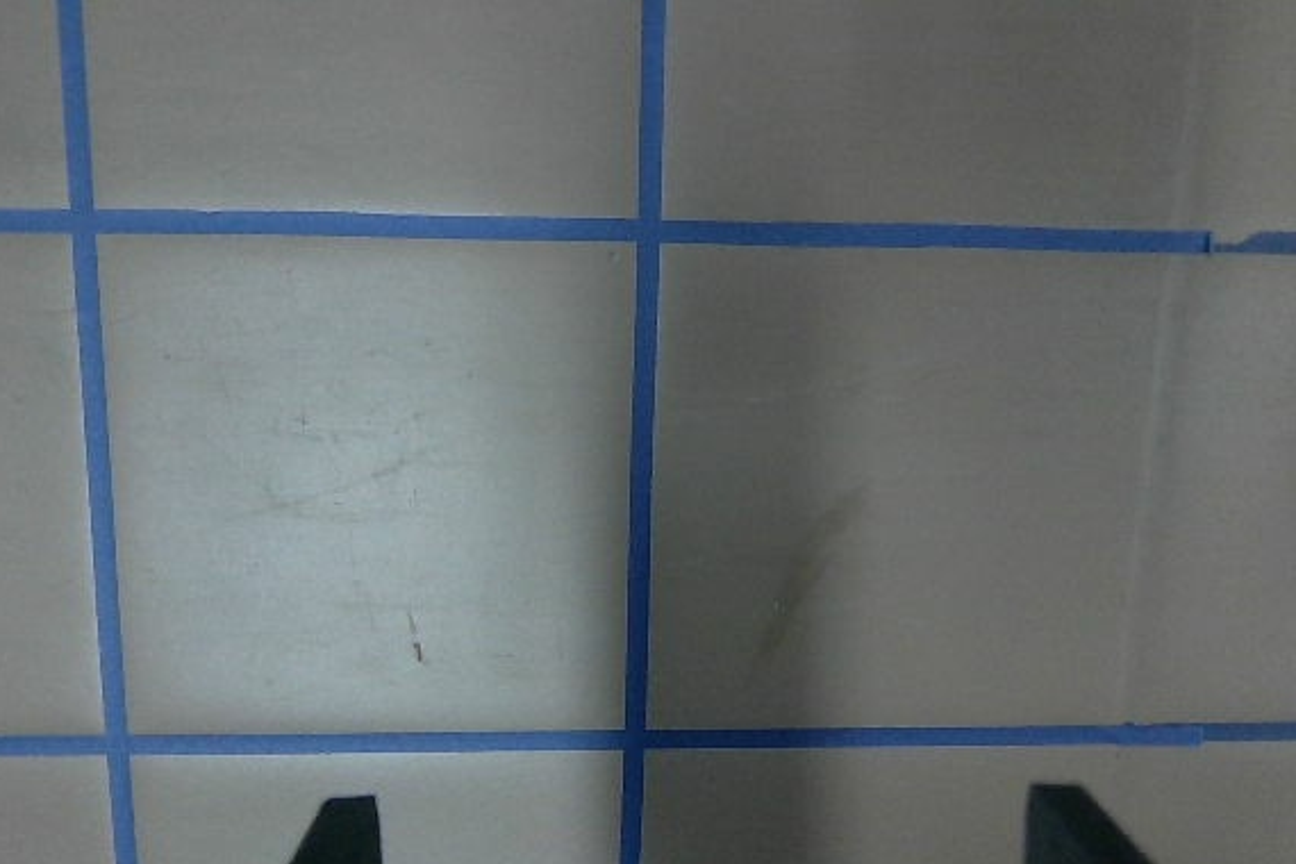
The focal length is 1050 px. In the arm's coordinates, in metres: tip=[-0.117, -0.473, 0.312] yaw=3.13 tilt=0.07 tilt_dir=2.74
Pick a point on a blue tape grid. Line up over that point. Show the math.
Blue tape grid: at (78, 219)
Spot straight below the gripper: (599, 465)
Error right in the picture ≈ -0.220 m
Error up in the picture ≈ 0.114 m
Picture right, in the arm's axes = (cos(yaw), sin(yaw)) = (cos(3.13), sin(3.13)) = (-1.000, 0.012)
Picture up, in the arm's axes = (-sin(yaw), cos(yaw)) = (-0.012, -1.000)
Move = error right × picture right + error up × picture up = -0.220 × (-1.000, 0.012) + 0.114 × (-0.012, -1.000) = (0.219, -0.117) m
New position = tip + move = (-0.117, -0.473) + (0.219, -0.117) = (0.102, -0.590) m
Length of the move = √(0.219² + (-0.117)²) = 0.248 m
Lined up before the move (within 0.02 m)? 0.248 ≥ 0.02, so no
